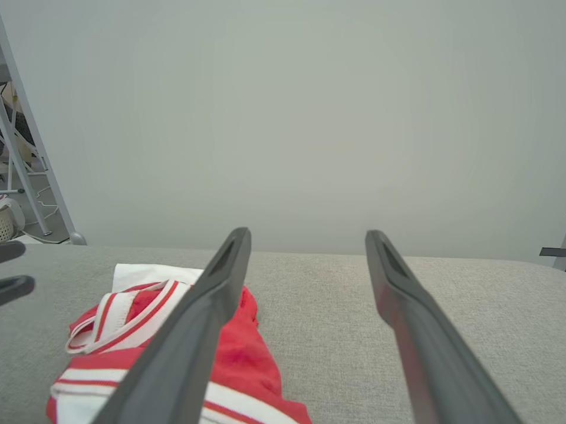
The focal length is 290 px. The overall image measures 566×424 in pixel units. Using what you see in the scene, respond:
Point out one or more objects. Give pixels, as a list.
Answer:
- garment (247, 358)

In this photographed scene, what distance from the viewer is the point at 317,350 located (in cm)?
25.3

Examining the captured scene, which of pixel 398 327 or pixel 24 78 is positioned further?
pixel 24 78

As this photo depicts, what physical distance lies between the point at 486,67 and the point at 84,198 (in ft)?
2.79

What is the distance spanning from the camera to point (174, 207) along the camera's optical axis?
0.65 m

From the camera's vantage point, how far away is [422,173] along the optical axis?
49.1cm

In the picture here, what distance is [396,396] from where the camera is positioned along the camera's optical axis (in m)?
0.22

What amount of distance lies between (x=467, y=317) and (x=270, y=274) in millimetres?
222

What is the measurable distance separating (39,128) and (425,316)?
84.4 cm

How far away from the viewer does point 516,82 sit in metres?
0.41

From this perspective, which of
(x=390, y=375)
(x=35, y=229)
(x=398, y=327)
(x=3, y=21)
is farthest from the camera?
(x=35, y=229)

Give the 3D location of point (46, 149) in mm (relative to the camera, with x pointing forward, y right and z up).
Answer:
(670, -538, 142)

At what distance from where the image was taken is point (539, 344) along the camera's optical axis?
255 millimetres

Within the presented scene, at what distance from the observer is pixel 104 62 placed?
54.8cm

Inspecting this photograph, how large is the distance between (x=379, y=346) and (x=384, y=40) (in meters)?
0.42

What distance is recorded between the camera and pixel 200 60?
505 mm

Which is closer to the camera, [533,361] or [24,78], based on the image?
[533,361]

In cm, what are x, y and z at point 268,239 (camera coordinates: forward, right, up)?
(62.5, -3.1, -6.1)
